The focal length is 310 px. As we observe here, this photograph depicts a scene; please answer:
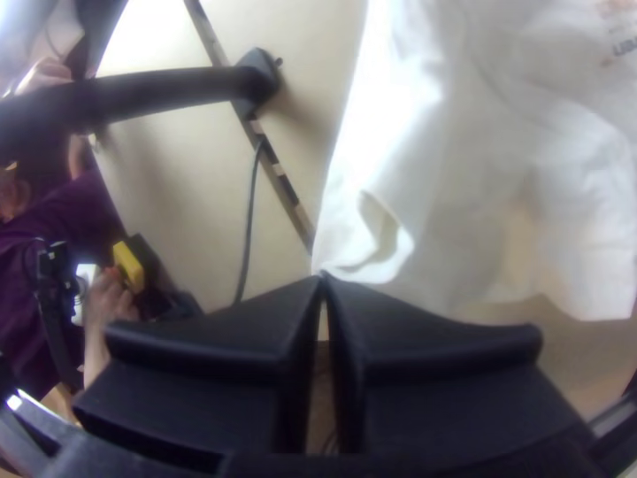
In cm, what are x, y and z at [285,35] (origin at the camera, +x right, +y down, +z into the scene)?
(-2.6, -15.2, 19.2)

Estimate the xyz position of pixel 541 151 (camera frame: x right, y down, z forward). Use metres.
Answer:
(0.135, -0.048, 0.141)

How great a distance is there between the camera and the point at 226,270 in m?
0.360

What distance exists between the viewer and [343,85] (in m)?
0.191

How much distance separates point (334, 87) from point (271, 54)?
0.207 feet

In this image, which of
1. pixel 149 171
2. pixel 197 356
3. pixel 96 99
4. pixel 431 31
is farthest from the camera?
pixel 149 171

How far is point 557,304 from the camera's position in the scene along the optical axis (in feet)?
0.585

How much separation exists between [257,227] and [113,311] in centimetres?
32.6

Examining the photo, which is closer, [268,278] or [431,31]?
[431,31]

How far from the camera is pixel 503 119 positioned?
0.481 ft

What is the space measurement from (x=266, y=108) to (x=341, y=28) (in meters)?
0.091

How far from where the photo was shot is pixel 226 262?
1.155 ft

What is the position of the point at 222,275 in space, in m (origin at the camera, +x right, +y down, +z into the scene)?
(-0.121, 0.048, 0.371)

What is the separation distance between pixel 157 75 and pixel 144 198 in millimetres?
312

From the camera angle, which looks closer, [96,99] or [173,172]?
[96,99]

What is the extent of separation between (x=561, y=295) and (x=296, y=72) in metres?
0.266

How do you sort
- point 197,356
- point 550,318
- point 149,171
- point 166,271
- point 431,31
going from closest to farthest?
point 197,356, point 431,31, point 550,318, point 149,171, point 166,271

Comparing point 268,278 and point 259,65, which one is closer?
point 259,65

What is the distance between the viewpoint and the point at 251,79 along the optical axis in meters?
0.209

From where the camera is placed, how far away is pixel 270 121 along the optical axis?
233mm

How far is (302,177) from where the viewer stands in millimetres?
242

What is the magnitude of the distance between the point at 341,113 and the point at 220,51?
0.436ft

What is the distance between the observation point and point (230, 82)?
193mm
